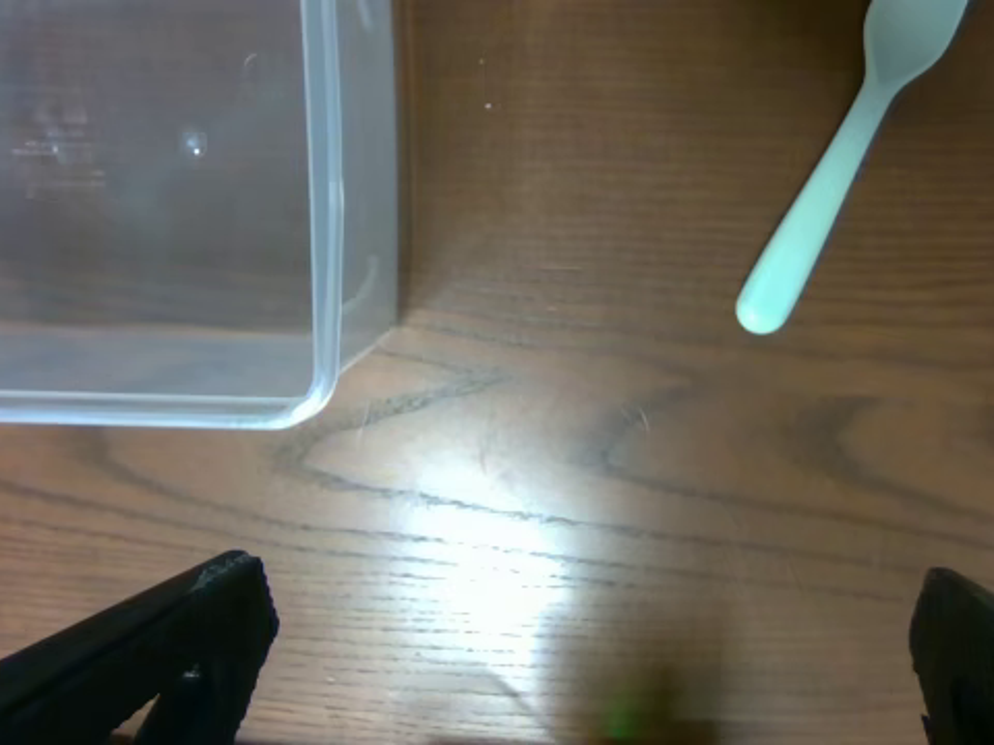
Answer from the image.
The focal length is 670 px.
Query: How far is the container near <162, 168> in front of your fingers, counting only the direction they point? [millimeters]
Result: Close to 217mm.
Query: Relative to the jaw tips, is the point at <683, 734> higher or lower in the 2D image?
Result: In the 2D image, the point at <683, 734> appears lower than the jaw tips.
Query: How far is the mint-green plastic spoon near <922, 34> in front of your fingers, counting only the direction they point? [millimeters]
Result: Close to 207mm.
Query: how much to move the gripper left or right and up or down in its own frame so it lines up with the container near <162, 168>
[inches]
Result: Shift 7.0in left and 1.3in up.
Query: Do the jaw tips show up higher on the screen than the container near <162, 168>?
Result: No.
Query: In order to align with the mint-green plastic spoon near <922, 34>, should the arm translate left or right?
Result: Right, I think.
